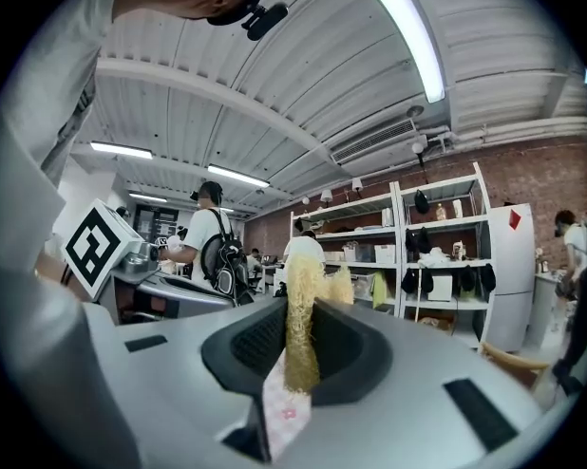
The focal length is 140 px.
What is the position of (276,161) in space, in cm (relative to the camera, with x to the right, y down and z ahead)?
(-33.7, -142.7, 260.9)

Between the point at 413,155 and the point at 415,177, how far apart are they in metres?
0.34

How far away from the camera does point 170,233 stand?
4.47 meters

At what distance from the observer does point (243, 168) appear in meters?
2.83

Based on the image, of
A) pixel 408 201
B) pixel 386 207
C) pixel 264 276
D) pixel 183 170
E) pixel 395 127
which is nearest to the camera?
pixel 395 127

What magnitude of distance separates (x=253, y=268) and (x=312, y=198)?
7.704 feet

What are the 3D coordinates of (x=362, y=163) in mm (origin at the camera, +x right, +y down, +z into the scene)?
(1101, -1137, 1996)

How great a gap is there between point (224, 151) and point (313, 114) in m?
1.69

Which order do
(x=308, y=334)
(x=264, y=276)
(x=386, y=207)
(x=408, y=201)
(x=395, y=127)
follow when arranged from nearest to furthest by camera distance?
(x=308, y=334) < (x=395, y=127) < (x=408, y=201) < (x=386, y=207) < (x=264, y=276)

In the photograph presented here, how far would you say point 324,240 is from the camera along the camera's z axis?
9.254 feet

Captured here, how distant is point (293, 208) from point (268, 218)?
1.32m

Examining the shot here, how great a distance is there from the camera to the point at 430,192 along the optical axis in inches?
47.36

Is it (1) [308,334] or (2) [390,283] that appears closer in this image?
(1) [308,334]

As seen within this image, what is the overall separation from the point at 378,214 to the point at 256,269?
311.0 centimetres

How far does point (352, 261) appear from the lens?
1865mm

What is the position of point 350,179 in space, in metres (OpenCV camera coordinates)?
(1.089, -1.057, 2.527)

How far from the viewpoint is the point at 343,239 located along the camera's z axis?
2557 mm

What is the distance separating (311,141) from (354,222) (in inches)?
61.35

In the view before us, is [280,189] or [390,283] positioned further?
[280,189]

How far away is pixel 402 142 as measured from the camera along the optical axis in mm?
1373

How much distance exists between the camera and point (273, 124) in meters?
1.48

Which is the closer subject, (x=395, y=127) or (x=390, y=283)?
(x=395, y=127)

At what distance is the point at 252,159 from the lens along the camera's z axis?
2.53 m
